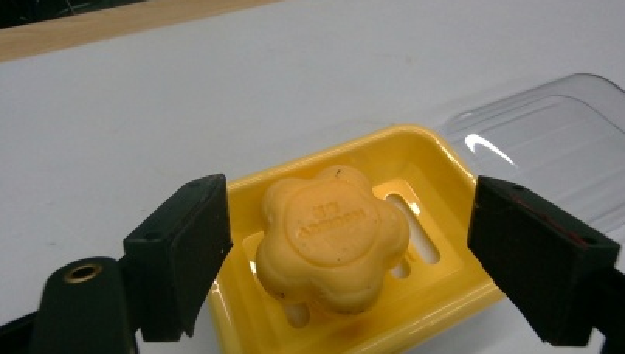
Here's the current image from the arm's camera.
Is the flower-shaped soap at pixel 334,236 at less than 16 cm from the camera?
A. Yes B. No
A.

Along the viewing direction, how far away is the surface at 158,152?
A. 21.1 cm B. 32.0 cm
A.

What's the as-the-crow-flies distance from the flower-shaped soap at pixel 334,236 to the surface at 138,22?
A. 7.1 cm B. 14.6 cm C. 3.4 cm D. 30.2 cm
D.

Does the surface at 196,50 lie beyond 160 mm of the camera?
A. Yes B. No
A.

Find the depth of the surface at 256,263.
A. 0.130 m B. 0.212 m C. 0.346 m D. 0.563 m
A.

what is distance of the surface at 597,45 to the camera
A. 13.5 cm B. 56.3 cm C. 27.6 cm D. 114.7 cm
C.

